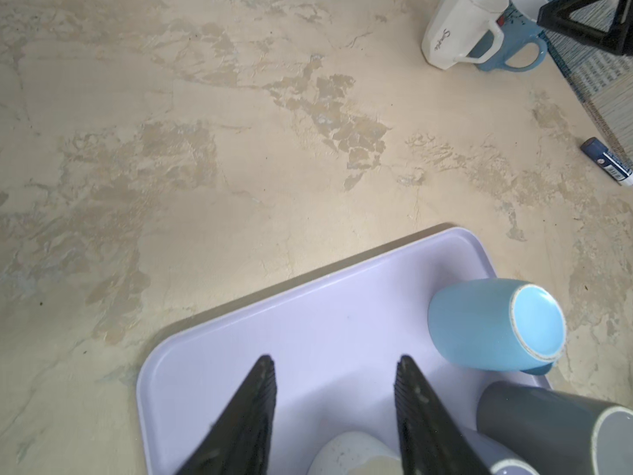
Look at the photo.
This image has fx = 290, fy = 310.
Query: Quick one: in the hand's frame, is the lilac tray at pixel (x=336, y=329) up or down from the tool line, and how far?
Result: Down: 14.9cm.
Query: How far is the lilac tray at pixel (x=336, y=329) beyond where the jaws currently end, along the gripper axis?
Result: Approx. 15.0cm.
